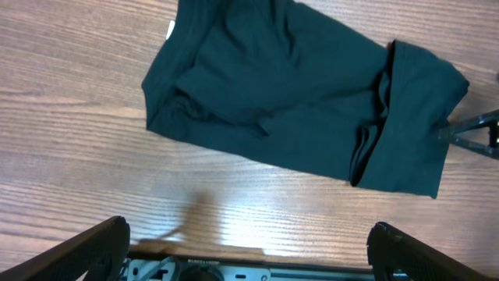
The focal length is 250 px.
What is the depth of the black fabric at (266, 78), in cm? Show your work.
Real size ~ 44.5 cm
Opposite edges: (160, 51), (443, 124)
Apparent size = sqrt((443 - 160)**2 + (124 - 51)**2) = 292 px
Depth = focal length * real size / apparent size = 250 * 44.5 / 292 = 38.1 cm
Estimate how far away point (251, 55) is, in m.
0.360
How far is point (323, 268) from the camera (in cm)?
41.4
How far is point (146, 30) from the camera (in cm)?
34.2
